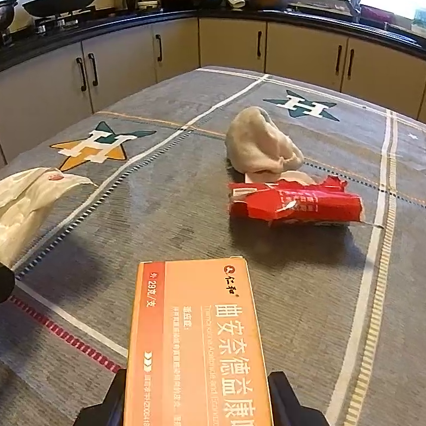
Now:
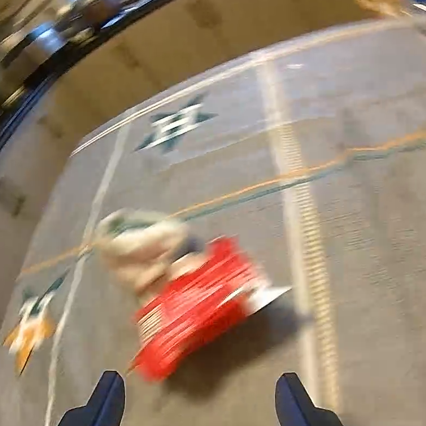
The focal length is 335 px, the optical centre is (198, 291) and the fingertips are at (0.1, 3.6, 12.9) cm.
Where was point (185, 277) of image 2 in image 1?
[296, 184]
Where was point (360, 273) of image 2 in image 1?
[414, 263]
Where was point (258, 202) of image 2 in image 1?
[357, 185]
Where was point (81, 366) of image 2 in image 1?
[145, 192]
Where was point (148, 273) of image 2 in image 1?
[267, 161]
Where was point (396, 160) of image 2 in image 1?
out of view
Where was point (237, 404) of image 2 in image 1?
[297, 287]
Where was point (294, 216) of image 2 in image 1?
[382, 209]
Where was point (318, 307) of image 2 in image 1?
[380, 262]
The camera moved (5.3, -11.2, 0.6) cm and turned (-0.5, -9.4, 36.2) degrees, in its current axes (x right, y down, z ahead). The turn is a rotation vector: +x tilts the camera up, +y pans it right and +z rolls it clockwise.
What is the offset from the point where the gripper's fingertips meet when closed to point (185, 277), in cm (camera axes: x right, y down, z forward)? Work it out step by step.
Match in image 1: (296, 184)
Lens distortion: too large to triangulate
Depth by eye ≈ 18.9 cm
Right of the camera = (x - centre x) × depth / focal length = (185 - 198) × 18.9 / 335 = -0.7 cm
Down from the camera = (y - centre y) × depth / focal length = (277 - 291) × 18.9 / 335 = -0.8 cm
Offset = (right, down, depth) - fingertips = (-0.7, -0.8, 18.9) - (0.1, 3.6, 12.9) = (-0.8, -4.4, 6.0) cm
Is that point where the fingertips would close? no
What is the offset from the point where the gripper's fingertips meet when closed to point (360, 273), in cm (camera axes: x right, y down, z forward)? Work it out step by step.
Match in image 1: (414, 263)
Lens distortion: too large to triangulate
Depth by eye ≈ 17.5 cm
Right of the camera ≈ 9.2 cm
Down from the camera ≈ -1.0 cm
Offset = (right, down, depth) - fingertips = (9.2, -1.0, 17.5) - (0.1, 3.6, 12.9) = (9.1, -4.6, 4.6) cm
Is that point where the fingertips would close? no
